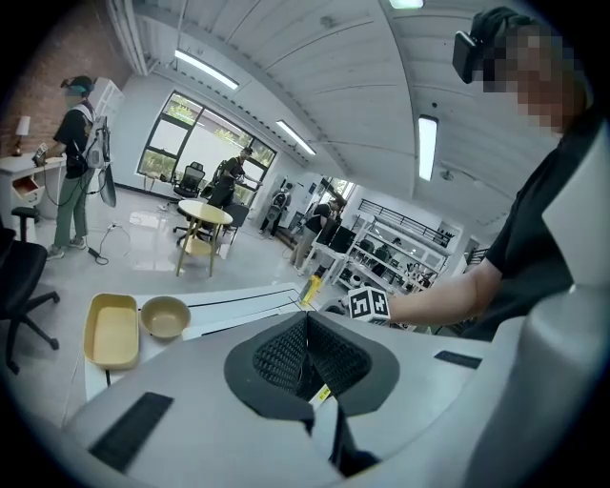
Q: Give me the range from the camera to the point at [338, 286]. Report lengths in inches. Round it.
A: 133 in
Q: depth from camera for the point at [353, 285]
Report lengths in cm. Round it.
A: 333 cm
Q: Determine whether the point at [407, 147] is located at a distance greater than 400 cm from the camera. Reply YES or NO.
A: NO
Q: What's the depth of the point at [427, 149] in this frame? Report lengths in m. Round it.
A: 1.28 m
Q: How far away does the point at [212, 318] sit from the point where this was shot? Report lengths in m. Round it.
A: 0.35 m
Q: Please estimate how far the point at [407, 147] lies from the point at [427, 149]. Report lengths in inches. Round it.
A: 31 in
